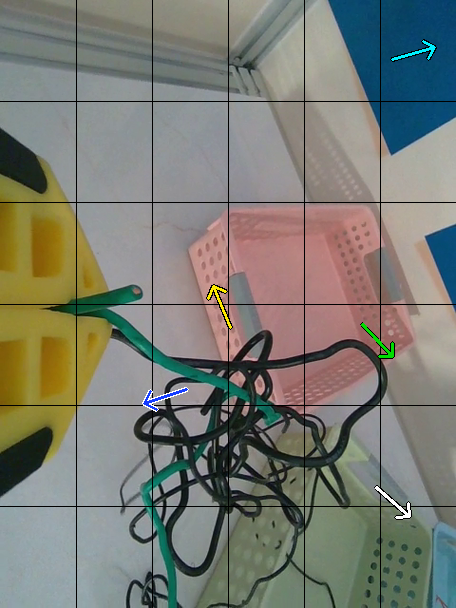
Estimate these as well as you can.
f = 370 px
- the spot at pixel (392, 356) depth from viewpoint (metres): 0.469
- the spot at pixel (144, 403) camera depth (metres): 0.344
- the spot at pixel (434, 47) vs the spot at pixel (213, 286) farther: spot at pixel (434, 47)
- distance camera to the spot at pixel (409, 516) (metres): 0.427
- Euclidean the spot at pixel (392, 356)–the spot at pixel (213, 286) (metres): 0.252
